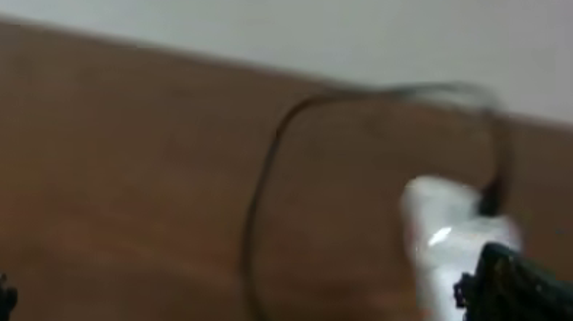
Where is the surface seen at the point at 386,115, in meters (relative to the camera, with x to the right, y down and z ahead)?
(0.116, -0.054, 0.575)

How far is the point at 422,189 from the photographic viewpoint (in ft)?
1.358

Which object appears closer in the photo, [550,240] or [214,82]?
[550,240]

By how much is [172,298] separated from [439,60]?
443 millimetres

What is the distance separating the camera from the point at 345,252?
1.299ft

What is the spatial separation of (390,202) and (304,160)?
8.9 cm

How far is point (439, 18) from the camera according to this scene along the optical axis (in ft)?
1.873

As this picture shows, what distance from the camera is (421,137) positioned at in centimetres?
55.0

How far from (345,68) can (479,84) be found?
16.7 cm

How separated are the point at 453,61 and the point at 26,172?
50.0 cm

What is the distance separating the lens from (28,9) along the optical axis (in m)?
0.591

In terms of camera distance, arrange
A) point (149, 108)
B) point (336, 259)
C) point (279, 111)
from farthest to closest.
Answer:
point (279, 111) → point (149, 108) → point (336, 259)

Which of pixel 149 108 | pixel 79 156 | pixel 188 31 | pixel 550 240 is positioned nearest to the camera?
pixel 79 156

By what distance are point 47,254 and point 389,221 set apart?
28.2 centimetres

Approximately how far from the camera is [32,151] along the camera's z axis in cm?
41.3

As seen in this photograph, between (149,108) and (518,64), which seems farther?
(518,64)

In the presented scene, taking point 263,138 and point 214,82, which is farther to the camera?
point 214,82

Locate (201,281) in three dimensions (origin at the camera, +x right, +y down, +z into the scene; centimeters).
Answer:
(-6.2, 8.7, 34.5)

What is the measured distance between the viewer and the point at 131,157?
1.421ft

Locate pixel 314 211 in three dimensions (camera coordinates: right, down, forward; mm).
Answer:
(23, 44, 425)

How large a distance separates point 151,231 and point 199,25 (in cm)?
32.2

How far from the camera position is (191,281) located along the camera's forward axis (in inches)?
13.49

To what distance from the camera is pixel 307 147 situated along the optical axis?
49.6 cm
